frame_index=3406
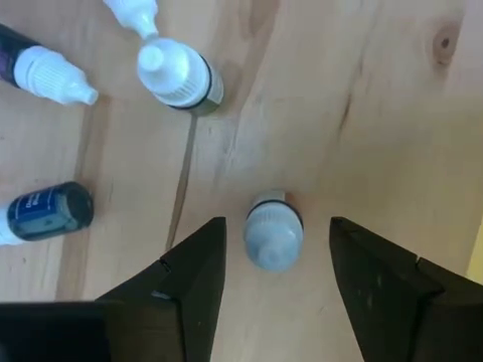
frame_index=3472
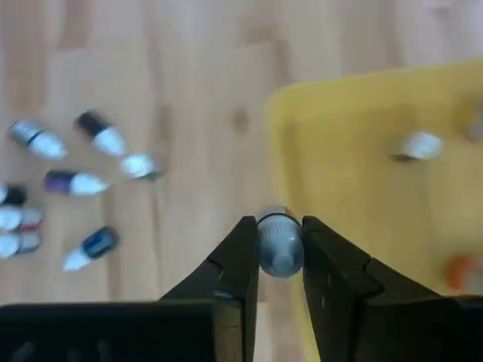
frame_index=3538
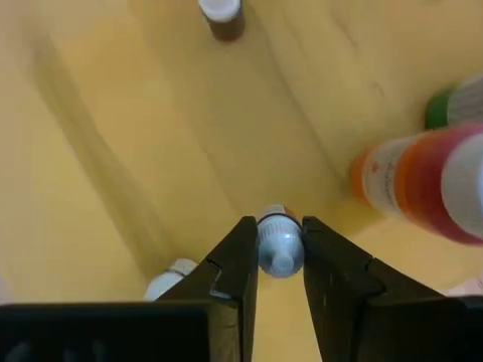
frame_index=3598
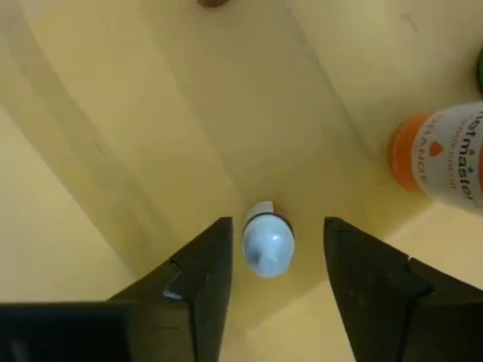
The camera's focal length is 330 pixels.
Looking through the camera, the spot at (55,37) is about 140 mm away.
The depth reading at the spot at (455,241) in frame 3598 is 136 mm.
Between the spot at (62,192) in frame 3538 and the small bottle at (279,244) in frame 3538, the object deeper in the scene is the spot at (62,192) in frame 3538.
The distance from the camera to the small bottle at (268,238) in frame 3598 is 100 mm.
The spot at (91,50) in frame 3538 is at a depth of 174 mm.
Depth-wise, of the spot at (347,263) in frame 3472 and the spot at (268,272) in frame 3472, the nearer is the spot at (347,263) in frame 3472.
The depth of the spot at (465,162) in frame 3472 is 264 mm.
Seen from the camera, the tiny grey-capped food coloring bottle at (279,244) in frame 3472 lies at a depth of 95 mm.
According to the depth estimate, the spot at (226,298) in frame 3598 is 89 mm from the camera.
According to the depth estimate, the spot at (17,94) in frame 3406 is 134 mm from the camera.
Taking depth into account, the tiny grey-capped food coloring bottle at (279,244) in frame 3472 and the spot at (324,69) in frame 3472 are 228 mm apart.
